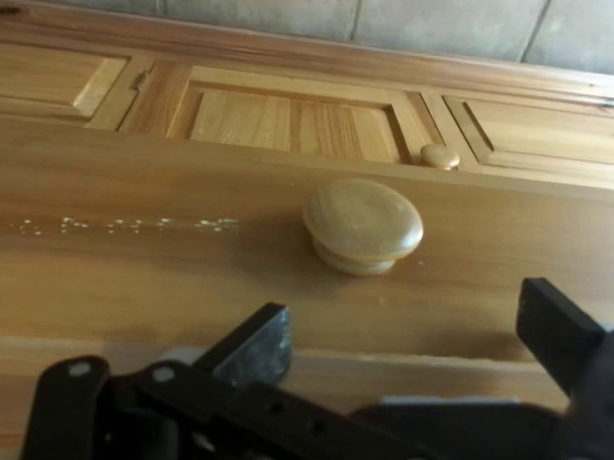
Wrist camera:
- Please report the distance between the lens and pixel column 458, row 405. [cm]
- 9.5 centimeters.
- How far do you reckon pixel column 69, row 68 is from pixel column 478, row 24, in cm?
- 61.8 centimeters.
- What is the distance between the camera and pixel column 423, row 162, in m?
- 0.532 meters.
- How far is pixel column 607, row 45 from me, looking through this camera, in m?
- 0.792 meters.
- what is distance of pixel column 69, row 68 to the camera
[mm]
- 590 millimeters.
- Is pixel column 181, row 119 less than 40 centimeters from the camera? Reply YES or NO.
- NO.
